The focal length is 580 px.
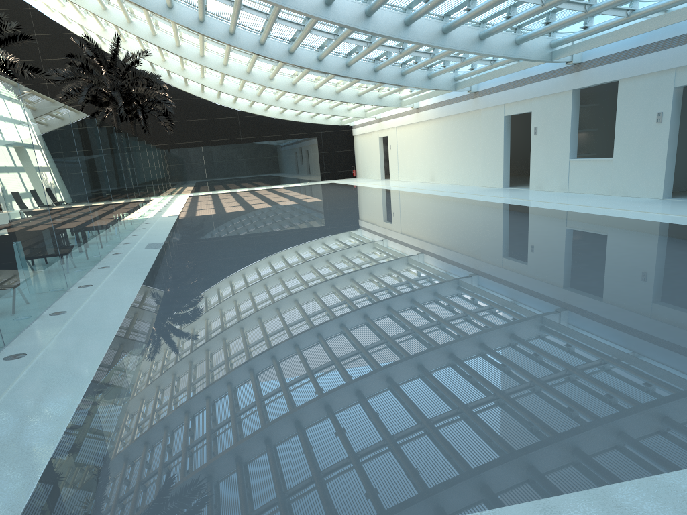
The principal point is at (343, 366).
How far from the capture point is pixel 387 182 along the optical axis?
99.3 ft

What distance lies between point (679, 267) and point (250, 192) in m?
29.0

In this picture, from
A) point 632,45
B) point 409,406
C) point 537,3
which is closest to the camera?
point 409,406

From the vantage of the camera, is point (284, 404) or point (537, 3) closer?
point (284, 404)

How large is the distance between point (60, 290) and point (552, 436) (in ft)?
22.6

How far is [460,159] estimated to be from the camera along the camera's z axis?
74.9 ft

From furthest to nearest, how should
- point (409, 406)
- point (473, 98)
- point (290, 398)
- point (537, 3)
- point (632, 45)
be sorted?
point (473, 98), point (632, 45), point (537, 3), point (290, 398), point (409, 406)

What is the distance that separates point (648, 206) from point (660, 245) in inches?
182

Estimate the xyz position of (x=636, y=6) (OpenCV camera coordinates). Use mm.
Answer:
(5917, -7275, 11817)

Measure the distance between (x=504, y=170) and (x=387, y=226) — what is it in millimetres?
8988

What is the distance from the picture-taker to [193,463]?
10.5 ft

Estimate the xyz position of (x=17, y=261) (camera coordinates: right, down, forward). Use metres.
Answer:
(-3.52, -1.13, 6.31)

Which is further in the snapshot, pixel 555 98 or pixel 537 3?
pixel 555 98

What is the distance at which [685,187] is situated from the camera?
557 inches

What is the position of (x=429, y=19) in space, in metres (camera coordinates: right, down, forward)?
(2.02, -8.17, 13.79)

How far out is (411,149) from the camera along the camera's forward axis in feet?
91.9

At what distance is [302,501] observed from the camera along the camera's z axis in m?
2.76

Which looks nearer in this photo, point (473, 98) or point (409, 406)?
point (409, 406)

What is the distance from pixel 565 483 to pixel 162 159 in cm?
3301

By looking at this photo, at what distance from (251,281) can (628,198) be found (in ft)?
33.0

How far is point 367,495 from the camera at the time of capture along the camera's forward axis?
2.76 metres

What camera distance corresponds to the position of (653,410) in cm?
336

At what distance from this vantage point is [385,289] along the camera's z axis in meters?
6.88
